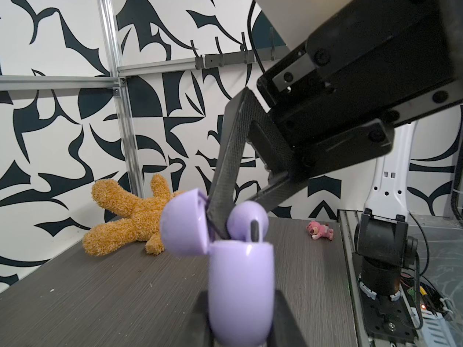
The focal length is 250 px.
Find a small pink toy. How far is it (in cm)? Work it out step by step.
Pixel: (318, 231)
Edge pixels: (306, 229), (333, 231)
Size in the image = √((333 − 306)² + (231 − 229)²) = 27 px
Physical size ≈ 6.7 cm
Distance = focal length × physical size / size in the image = 250 × 6.7 / 27 = 62.0 cm
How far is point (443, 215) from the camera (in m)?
0.685
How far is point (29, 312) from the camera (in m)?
0.472
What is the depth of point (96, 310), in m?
0.463
